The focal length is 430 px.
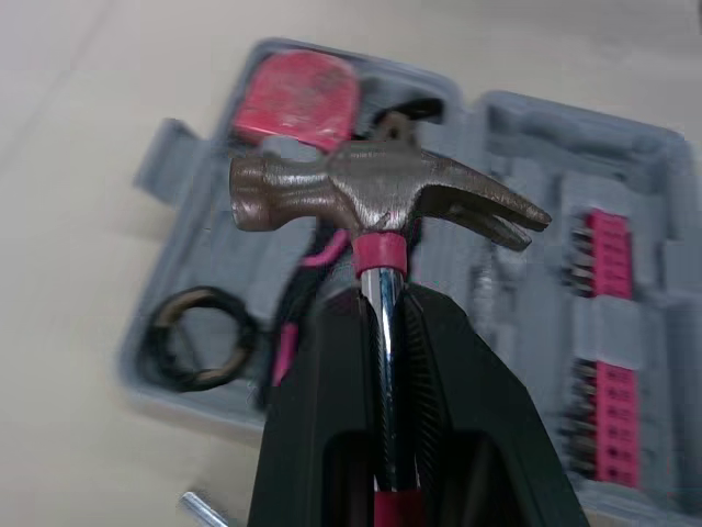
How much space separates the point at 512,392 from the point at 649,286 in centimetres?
17.9

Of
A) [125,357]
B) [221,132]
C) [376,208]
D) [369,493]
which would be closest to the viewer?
[369,493]

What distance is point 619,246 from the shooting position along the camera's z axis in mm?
202

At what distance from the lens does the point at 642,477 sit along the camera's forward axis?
0.565ft

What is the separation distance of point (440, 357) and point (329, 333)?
2.0 centimetres

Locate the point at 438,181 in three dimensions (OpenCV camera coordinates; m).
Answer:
(0.021, -0.020, 0.102)

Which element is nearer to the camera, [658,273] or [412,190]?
[412,190]

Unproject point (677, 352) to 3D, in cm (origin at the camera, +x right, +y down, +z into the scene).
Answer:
(14.8, 4.0, 18.9)

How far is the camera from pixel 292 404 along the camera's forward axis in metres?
0.064

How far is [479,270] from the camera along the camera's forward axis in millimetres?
188

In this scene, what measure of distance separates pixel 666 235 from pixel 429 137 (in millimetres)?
127

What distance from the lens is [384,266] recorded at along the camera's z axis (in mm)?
96

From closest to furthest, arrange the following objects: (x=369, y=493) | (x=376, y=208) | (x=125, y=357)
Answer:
(x=369, y=493) < (x=376, y=208) < (x=125, y=357)

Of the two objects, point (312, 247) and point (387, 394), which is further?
point (312, 247)

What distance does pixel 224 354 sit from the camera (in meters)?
0.179

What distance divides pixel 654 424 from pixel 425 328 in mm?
170

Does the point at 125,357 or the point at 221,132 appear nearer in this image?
the point at 125,357

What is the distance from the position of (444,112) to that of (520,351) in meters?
0.129

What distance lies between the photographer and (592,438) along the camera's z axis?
16.8 centimetres

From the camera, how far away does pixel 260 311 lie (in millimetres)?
177

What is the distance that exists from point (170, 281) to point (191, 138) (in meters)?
0.085

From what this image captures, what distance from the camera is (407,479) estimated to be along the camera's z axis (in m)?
0.076

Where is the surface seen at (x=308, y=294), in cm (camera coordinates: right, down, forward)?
(-1.7, 1.3, 18.2)
